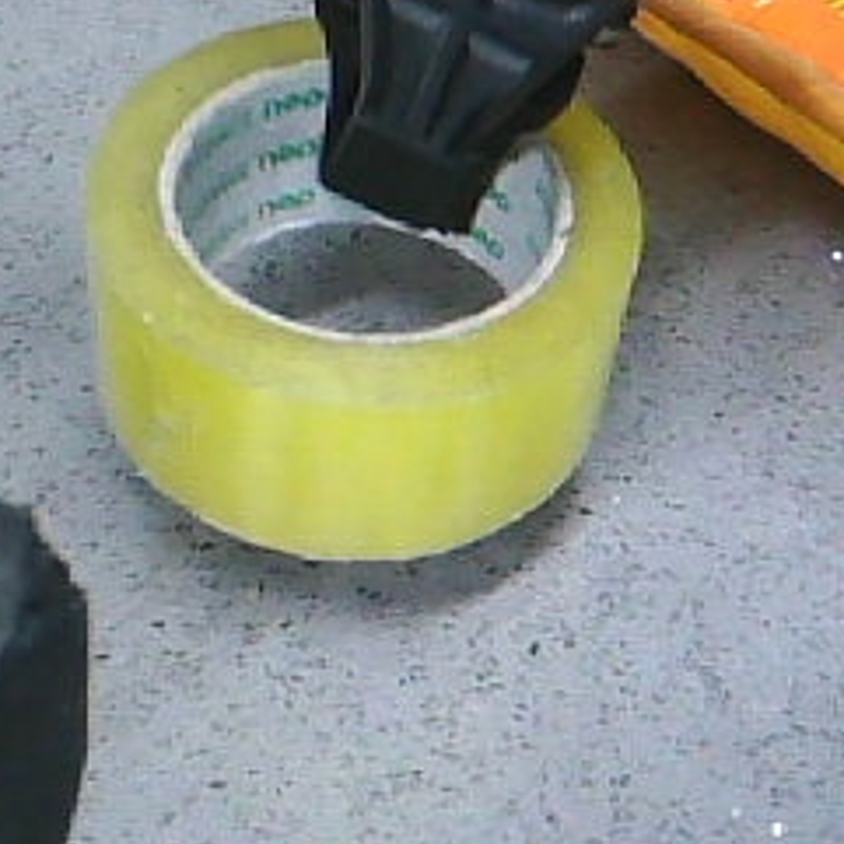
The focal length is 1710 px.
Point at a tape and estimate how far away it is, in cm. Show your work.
Location: (278, 400)
Edge pixels: (90, 235), (609, 365)
Apparent size = √((609 - 90)² + (365 - 235)²) = 535 px
True size ≈ 10.5 cm
Depth = focal length × true size / apparent size = 1710 × 10.5 / 535 = 33.6 cm
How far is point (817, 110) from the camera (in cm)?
40.4
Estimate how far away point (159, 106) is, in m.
0.35
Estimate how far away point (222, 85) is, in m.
0.36
